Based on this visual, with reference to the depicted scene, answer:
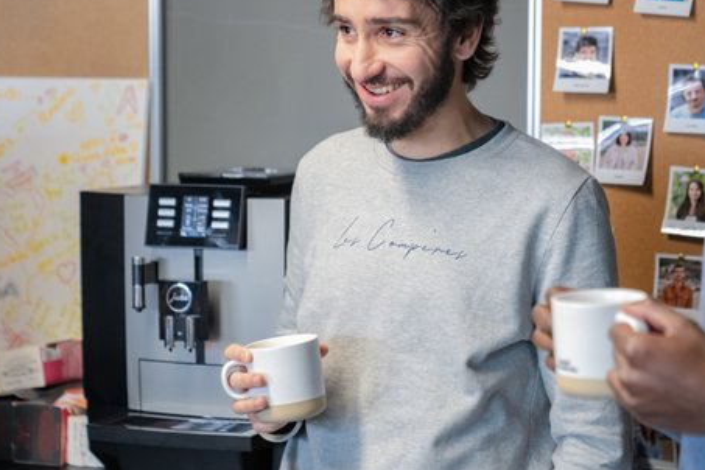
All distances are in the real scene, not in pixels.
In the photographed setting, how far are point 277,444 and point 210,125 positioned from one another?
3.12ft

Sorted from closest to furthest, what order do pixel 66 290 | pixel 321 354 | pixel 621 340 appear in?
pixel 621 340
pixel 321 354
pixel 66 290

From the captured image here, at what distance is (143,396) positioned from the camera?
2.15 m

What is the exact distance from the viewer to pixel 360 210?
1699 mm

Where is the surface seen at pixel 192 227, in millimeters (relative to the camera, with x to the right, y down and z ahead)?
(-272, -12, 2039)

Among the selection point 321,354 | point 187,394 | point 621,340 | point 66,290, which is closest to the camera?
point 621,340

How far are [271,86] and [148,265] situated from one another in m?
0.76

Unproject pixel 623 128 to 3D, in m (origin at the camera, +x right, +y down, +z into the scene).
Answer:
(0.54, -0.21, 2.37)

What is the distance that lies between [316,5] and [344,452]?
4.29 feet

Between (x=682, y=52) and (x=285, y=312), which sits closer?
(x=285, y=312)

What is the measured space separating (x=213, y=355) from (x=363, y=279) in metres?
0.52

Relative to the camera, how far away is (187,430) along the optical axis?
201cm

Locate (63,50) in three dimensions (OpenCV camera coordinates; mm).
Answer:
(-676, -432, 2806)

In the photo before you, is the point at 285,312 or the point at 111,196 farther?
the point at 111,196

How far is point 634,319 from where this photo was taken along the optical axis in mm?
952

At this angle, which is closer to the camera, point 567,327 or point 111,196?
point 567,327

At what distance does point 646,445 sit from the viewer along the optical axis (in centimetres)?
232

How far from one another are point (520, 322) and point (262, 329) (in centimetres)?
61

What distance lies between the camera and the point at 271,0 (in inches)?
106

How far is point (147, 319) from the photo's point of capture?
2.12 m

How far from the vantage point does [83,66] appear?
280 cm

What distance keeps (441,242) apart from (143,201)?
69cm

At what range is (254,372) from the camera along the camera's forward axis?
155 cm
